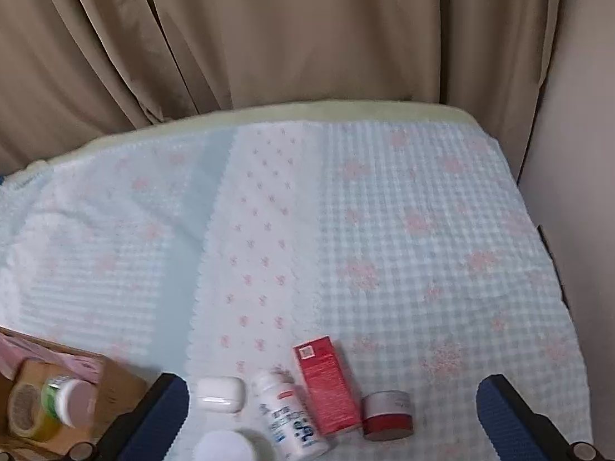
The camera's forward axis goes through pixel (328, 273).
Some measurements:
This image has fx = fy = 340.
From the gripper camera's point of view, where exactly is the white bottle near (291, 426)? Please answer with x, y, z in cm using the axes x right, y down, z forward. (-3.7, 14.1, 30.7)
